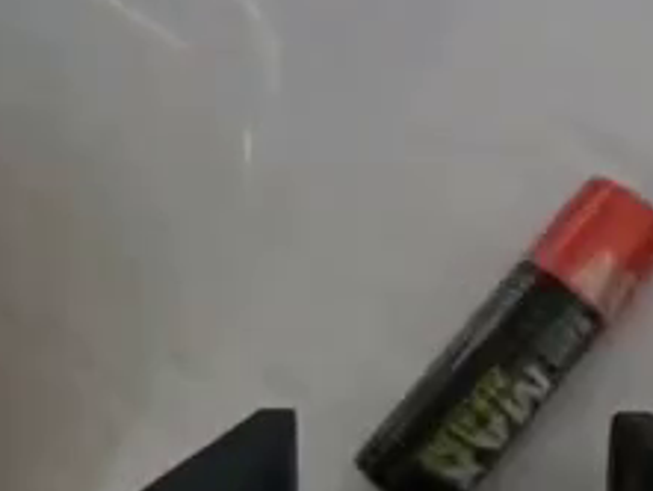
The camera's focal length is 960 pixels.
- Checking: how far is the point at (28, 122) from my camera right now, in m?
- About 0.172 m from the camera.
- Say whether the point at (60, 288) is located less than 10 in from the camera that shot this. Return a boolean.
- true
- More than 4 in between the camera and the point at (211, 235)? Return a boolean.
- true
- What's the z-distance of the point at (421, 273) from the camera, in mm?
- The point at (421, 273) sits about 144 mm away.
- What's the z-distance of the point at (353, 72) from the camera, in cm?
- It's 15.7 cm away.
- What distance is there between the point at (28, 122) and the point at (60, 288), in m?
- My estimate is 0.032 m.
